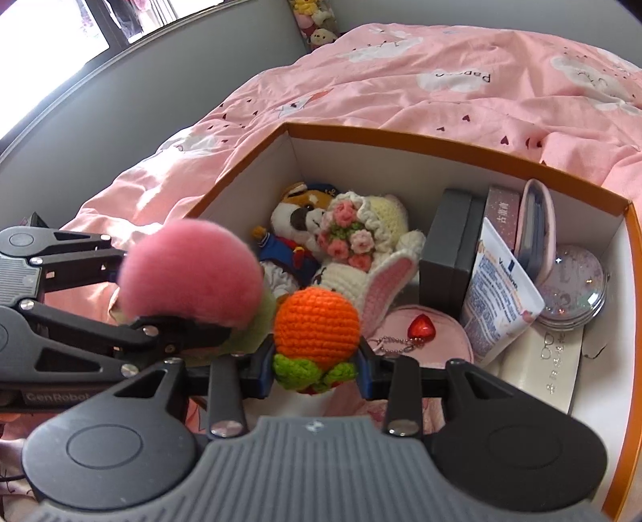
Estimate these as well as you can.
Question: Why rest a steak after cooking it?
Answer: Resting lets the juices settle back into the meat, so less runs out when it's cut.

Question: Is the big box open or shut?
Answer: Open at the top

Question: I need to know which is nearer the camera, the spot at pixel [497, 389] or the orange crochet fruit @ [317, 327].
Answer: In the comparison between the spot at pixel [497, 389] and the orange crochet fruit @ [317, 327], the closer to the camera is the spot at pixel [497, 389].

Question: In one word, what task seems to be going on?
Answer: Sorting

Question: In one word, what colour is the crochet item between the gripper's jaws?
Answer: Orange

